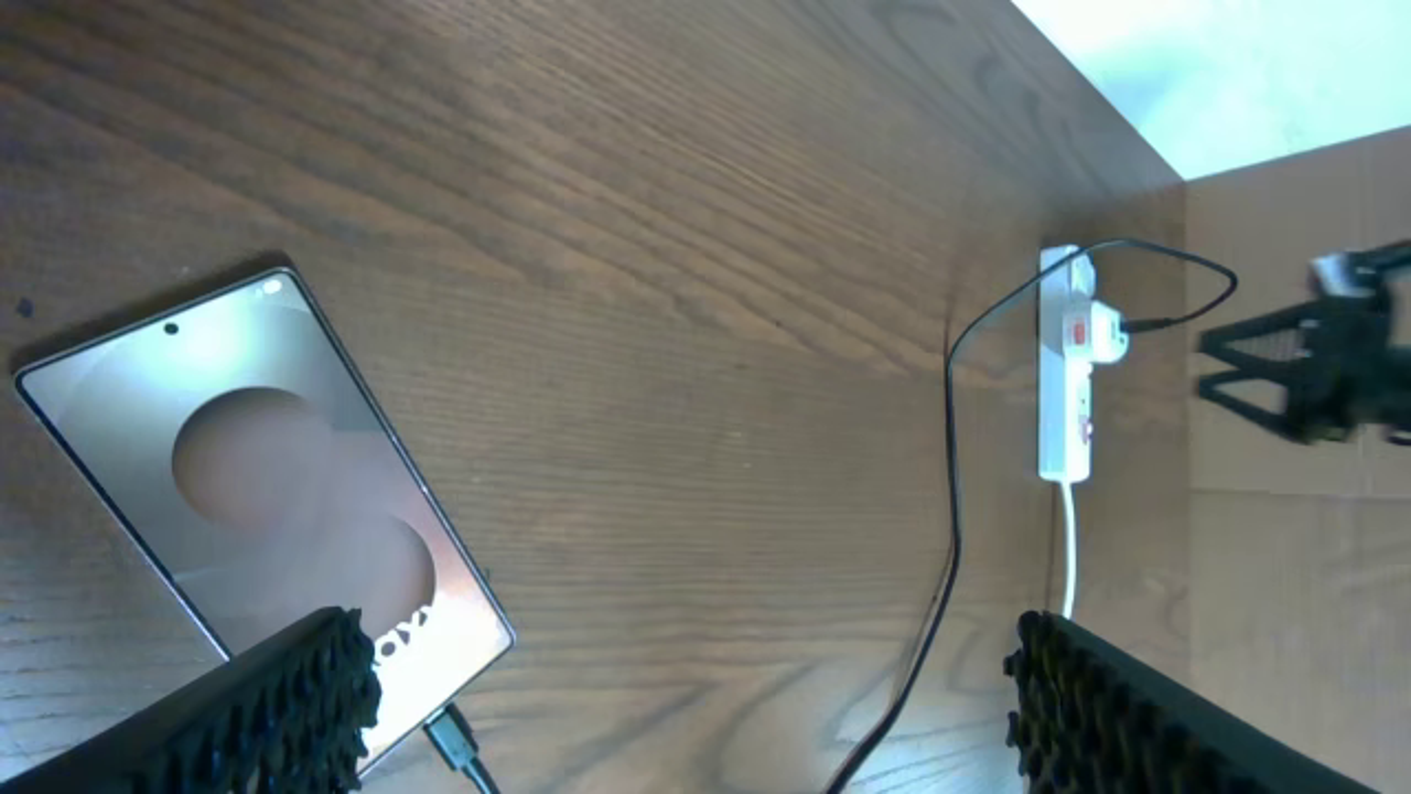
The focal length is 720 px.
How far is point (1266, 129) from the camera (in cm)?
83.0
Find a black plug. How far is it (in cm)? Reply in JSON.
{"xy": [448, 728], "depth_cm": 26.9}
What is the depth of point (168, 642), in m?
0.217
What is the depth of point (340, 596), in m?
0.242
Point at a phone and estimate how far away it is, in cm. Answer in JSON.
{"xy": [212, 417], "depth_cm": 21.9}
